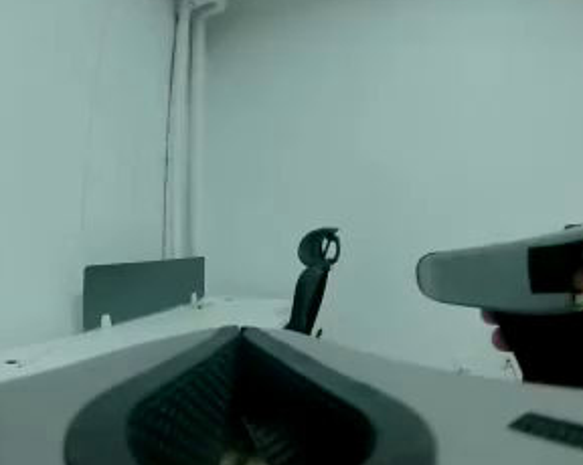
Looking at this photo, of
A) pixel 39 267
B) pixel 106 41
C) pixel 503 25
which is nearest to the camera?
pixel 39 267

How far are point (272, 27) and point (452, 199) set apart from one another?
159.3 cm

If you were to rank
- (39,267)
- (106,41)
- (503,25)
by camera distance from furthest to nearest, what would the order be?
(503,25) → (106,41) → (39,267)

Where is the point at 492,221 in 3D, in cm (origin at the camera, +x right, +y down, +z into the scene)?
(107.8, -3.1, 154.7)

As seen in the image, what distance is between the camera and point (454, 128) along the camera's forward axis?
1585 millimetres

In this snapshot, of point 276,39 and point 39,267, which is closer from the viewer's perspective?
point 39,267

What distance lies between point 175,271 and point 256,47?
156.3cm

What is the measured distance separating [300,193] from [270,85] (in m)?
0.73

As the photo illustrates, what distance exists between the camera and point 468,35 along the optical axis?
154.4cm

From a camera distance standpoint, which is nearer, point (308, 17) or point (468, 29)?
point (468, 29)

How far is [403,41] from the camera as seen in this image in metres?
1.64

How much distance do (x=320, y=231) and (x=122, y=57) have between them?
1.25m

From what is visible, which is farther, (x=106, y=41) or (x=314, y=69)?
(x=314, y=69)

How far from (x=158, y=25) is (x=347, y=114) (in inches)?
49.42

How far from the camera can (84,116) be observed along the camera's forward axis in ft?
3.30

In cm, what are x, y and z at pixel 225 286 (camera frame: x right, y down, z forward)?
(-39.4, 33.4, 185.1)

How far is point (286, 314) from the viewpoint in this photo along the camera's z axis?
142.3 cm

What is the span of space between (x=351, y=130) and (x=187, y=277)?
122.5cm

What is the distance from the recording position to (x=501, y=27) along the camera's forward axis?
1491mm

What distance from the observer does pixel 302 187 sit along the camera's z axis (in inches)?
69.44

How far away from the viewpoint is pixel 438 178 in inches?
63.45

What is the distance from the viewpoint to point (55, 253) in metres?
0.91

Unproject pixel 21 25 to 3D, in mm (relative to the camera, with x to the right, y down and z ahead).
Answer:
(-939, -713, 664)
